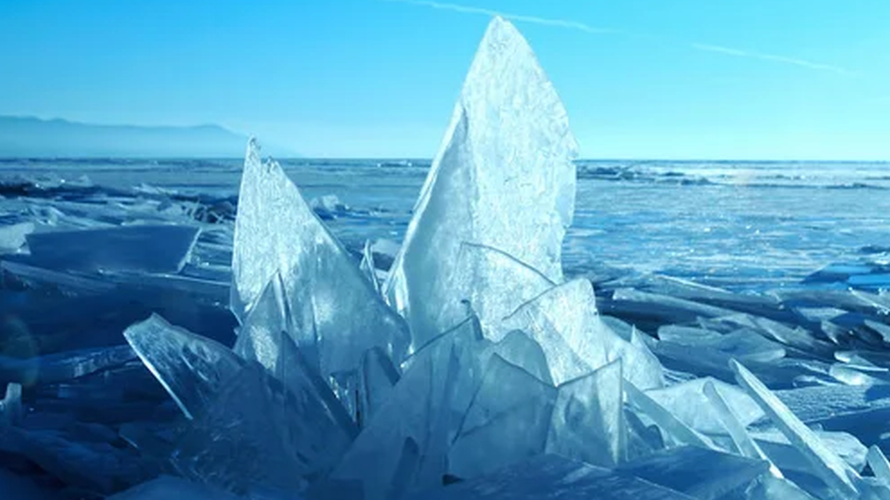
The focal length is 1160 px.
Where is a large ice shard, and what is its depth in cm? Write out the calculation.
Pixel: (488, 184)
Opposite edges: (423, 342), (534, 58)
Apparent span = √((534 − 423)² + (342 − 58)²) = 305 px
True span ≈ 80.0 cm
Depth = focal length × true span ÷ apparent span = 1160 × 80.0 ÷ 305 = 304.3 cm
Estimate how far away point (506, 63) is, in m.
3.07
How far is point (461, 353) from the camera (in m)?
2.38
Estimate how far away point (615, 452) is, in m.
2.24
